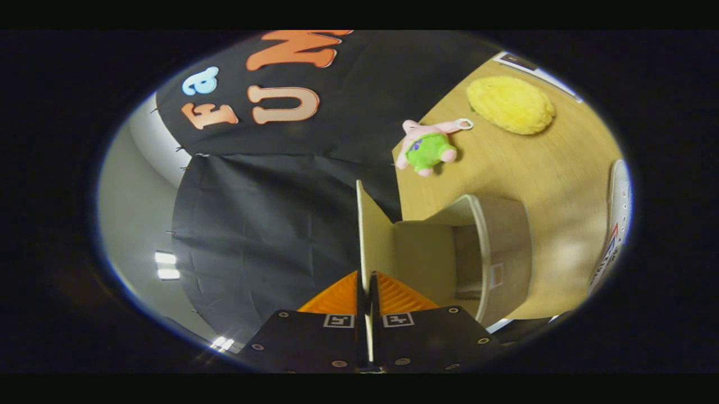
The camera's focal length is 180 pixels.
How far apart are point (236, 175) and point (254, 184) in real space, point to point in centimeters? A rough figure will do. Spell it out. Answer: eleven centimetres
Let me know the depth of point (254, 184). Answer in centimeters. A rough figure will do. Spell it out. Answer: sixty-nine centimetres
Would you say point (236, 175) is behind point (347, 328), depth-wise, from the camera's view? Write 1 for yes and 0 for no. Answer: 1
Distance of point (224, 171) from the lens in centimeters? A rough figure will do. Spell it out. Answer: sixty-six centimetres
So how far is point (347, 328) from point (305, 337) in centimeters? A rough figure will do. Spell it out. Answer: two centimetres
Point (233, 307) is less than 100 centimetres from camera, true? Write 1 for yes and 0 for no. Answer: 1
